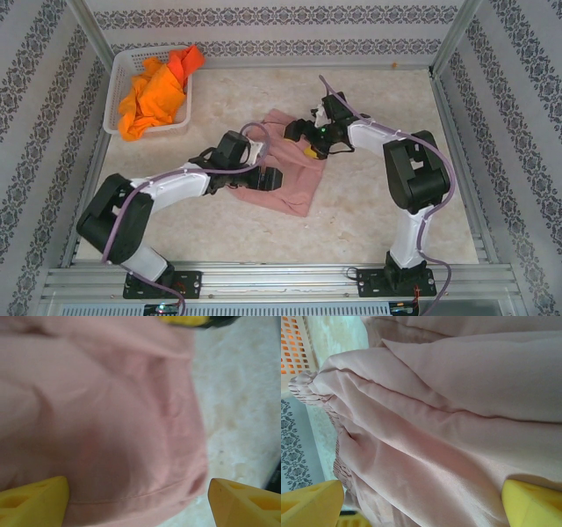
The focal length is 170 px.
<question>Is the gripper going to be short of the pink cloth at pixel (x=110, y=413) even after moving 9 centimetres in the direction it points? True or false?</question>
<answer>False</answer>
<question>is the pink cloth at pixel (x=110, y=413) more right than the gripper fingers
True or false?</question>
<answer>False</answer>
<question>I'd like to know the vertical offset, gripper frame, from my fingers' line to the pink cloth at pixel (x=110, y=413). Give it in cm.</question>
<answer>Up 2.3 centimetres</answer>
